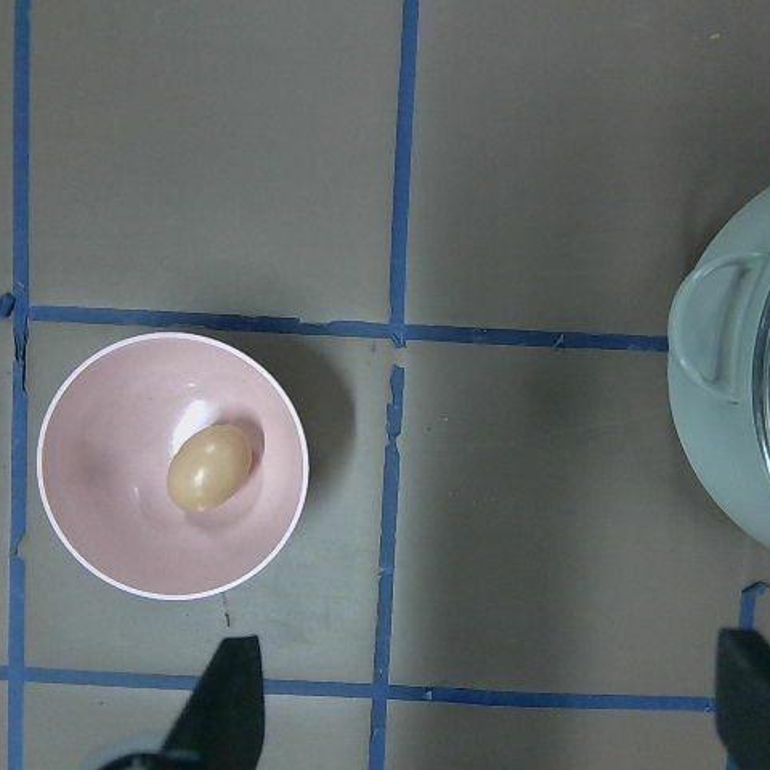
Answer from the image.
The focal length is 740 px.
Q: For alignment with the pink bowl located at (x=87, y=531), is a rightward move of the end effector required? Answer yes or no.
A: No
Q: Measure how far the egg is from the gripper's fingertips.
A: 12.4 in
